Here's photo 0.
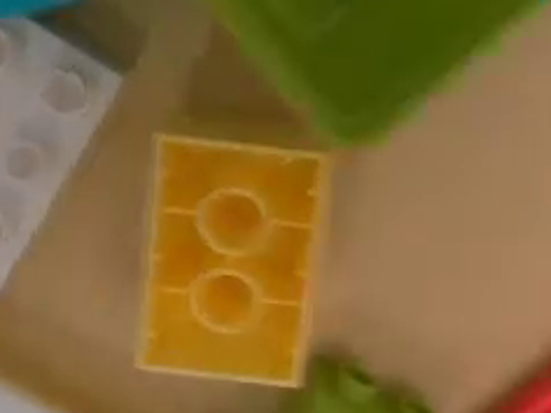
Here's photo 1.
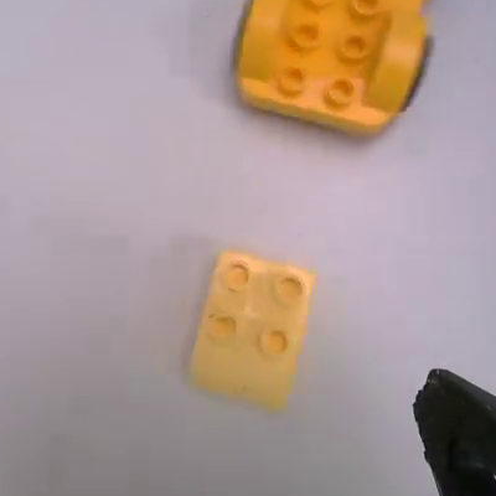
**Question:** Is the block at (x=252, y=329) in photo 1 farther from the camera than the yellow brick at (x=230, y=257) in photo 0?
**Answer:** nope

